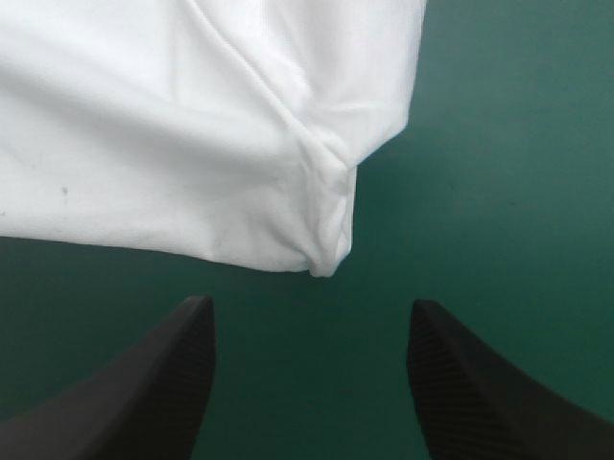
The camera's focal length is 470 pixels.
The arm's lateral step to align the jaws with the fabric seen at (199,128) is 4.4 centimetres to the left.
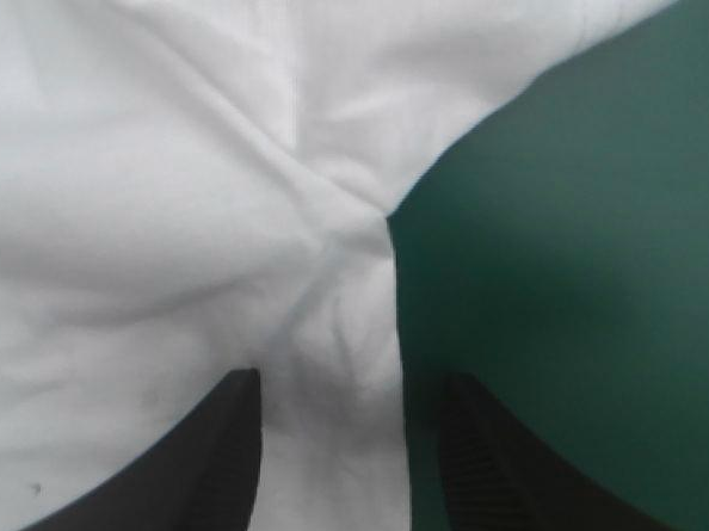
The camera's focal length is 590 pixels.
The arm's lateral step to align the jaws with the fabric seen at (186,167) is 3.1 centimetres to the left.
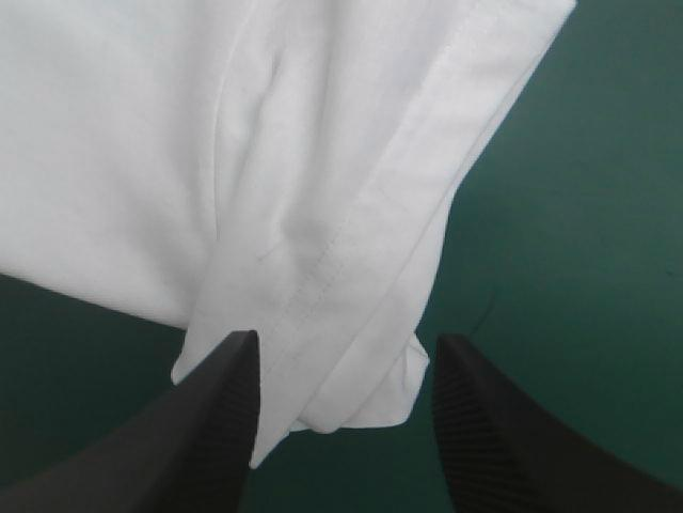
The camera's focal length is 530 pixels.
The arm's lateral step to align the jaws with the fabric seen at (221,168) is 4.1 centimetres to the left.
